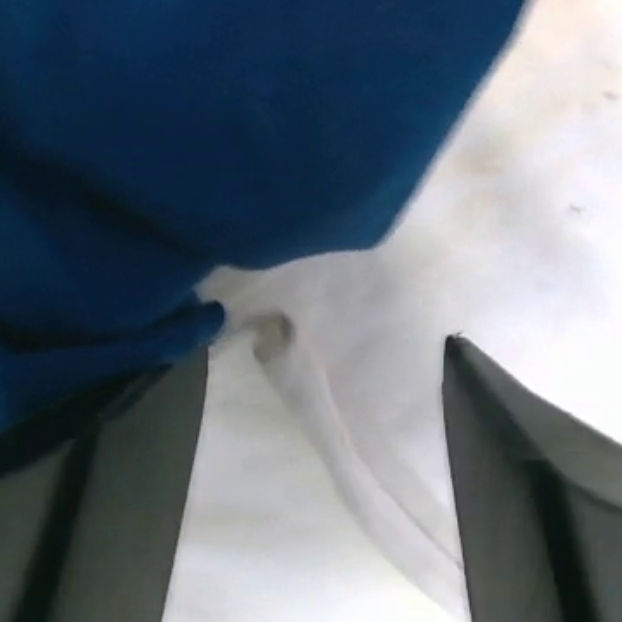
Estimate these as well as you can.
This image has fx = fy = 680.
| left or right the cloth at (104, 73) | left |
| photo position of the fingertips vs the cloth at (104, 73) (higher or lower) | lower |
